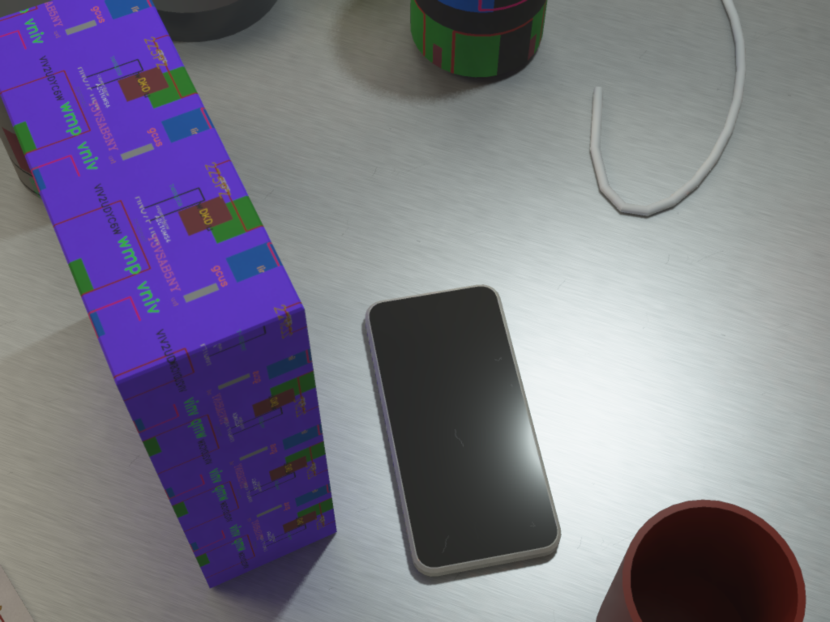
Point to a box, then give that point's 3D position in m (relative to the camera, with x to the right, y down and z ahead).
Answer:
(173, 276), at (-0.076, -0.011, 0.397)

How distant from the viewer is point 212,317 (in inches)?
15.33

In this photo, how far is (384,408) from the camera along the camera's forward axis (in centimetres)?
59.5

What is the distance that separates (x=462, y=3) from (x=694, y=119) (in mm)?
145

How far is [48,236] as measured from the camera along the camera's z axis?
0.65 m

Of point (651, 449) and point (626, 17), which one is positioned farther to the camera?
point (626, 17)

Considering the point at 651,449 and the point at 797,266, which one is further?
the point at 797,266

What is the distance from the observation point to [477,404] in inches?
23.42

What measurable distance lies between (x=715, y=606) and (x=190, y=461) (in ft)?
0.81

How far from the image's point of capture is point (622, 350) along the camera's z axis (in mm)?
619

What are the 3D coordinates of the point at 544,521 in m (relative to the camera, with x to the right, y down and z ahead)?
(0.058, 0.094, 0.567)

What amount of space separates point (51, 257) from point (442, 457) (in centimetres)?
22.8

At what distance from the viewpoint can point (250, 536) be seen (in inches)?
20.83

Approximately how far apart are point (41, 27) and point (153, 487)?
0.746 feet

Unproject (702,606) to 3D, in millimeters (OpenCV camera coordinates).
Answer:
(126, 129, 553)

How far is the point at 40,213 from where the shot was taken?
25.83 inches

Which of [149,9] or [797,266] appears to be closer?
[149,9]

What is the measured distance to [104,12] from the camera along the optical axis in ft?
1.48
